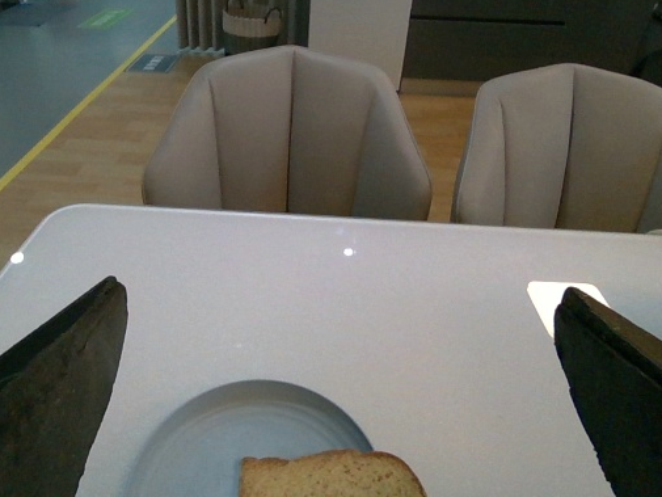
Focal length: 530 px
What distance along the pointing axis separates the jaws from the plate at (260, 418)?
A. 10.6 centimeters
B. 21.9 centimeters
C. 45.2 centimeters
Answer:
B
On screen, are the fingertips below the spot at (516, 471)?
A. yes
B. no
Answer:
B
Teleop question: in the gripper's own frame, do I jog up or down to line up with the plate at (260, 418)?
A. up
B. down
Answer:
B
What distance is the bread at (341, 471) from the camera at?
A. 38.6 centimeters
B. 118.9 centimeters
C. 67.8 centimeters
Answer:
A
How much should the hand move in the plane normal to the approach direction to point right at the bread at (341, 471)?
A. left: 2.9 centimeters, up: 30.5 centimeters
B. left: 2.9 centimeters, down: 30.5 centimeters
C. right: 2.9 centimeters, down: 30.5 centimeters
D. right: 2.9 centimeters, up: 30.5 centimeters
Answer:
C
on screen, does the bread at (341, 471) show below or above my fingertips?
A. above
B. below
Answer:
B
